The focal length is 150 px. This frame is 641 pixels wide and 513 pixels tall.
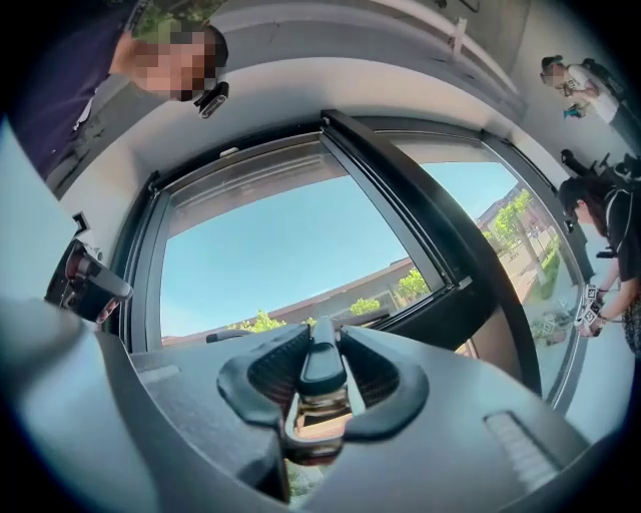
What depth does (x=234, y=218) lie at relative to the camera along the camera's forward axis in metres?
0.459

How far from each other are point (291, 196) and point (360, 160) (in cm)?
23.7

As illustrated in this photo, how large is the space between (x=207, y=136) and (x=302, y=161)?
1.114 feet

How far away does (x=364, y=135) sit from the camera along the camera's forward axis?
35.6 cm

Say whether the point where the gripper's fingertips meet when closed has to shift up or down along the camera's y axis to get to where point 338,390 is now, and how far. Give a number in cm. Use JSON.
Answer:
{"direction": "down", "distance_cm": 2.6}

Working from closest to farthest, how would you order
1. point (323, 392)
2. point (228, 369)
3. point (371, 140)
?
point (228, 369) → point (323, 392) → point (371, 140)

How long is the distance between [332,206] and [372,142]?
213 millimetres

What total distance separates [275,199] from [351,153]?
274mm

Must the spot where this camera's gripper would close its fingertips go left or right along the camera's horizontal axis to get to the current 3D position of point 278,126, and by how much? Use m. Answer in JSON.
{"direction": "left", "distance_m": 0.139}

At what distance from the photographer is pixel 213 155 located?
408mm

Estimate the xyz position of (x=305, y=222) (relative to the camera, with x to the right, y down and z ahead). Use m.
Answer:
(-0.046, -0.097, 0.435)

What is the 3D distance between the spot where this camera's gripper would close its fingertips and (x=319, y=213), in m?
0.378

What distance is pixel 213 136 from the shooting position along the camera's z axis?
351 mm

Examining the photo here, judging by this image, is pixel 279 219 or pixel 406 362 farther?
pixel 279 219

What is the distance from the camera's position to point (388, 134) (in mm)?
514

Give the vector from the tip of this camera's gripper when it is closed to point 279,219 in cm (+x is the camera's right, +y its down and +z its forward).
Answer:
(-12.0, -16.3, 33.9)

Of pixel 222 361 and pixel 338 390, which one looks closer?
pixel 222 361

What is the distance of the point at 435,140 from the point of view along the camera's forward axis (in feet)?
1.759

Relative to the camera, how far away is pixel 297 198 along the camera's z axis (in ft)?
1.536

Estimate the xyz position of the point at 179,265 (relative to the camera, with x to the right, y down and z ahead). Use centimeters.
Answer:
(-48.3, 3.0, 40.5)

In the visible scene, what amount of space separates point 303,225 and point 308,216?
0.033 metres

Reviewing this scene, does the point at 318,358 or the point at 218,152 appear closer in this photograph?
the point at 318,358

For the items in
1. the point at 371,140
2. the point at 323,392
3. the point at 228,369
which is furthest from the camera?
the point at 371,140

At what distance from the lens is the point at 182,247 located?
428mm

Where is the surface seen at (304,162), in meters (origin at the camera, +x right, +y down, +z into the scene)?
(-0.061, -0.343, 0.505)

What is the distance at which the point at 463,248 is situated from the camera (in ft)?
0.690

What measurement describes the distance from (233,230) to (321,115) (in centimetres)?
50.5
